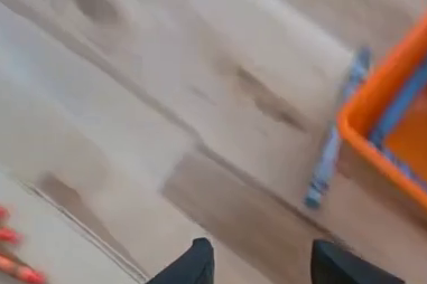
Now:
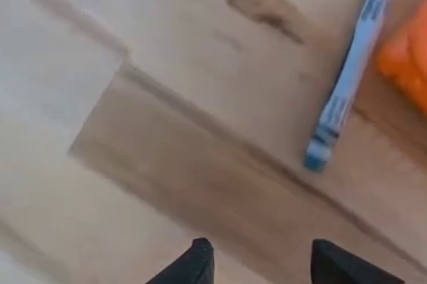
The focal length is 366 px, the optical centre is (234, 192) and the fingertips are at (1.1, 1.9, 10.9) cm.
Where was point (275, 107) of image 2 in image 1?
[287, 168]
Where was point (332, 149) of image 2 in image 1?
[324, 194]
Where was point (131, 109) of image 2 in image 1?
[198, 168]
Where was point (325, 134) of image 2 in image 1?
[318, 185]
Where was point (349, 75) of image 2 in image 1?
[331, 147]
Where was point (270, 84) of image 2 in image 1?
[284, 154]
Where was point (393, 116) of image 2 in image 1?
[364, 174]
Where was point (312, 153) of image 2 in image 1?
[310, 197]
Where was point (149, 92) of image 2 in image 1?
[210, 158]
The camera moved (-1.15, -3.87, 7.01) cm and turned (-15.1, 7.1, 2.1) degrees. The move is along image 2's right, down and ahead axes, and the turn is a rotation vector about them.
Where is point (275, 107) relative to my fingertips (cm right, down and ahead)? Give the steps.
In image 1: (287, 168)
Lens distortion: small
With the camera's turn undone = (287, 168) rotated by (15.1, -7.1, -2.1) degrees = (240, 67)
Shift in y = 67 - 107 = -40 px
Pixels from centre = 67 - 192 = -125 px
Depth = (focal length * move down - pixels from centre * move ahead) / shift = (366 * (-3.87) - (-125) * 7.01) / (-40) = (-1416.42 - (-876.25)) / (-40) = -540.17 / (-40) = 13.5 cm
Right of the camera = (x - centre x) * depth / focal length = (275 - 234) * 13.5 / 366 = 1.5 cm
Down from the camera = (y - centre y) * depth / focal length = (107 - 192) * 13.5 / 366 = -3.1 cm
Offset = (right, down, depth) - fingertips = (1.5, -3.1, 13.5) - (1.1, 1.9, 10.9) = (0.4, -5.0, 2.6) cm
Would closing now pinch that exact spot? no
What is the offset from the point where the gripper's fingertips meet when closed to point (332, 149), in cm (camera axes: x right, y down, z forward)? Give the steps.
In image 1: (324, 194)
Lens distortion: small
With the camera's turn undone = (324, 194) rotated by (15.1, -7.1, -2.1) degrees = (277, 94)
Shift in x = 277 - 332 = -55 px
Pixels from centre = 277 - 234 = 43 px
Depth = (focal length * move right - pixels from centre * move ahead) / shift = (366 * (-1.15) - 43 * 7.01) / (-55) = (-420.9 - 301.43) / (-55) = -722.33 / (-55) = 13.1 cm
Right of the camera = (x - centre x) * depth / focal length = (332 - 234) * 13.1 / 366 = 3.5 cm
Down from the camera = (y - centre y) * depth / focal length = (149 - 192) * 13.1 / 366 = -1.5 cm
Offset = (right, down, depth) - fingertips = (3.5, -1.5, 13.1) - (1.1, 1.9, 10.9) = (2.4, -3.4, 2.2) cm
Would closing now pinch that exact spot? no
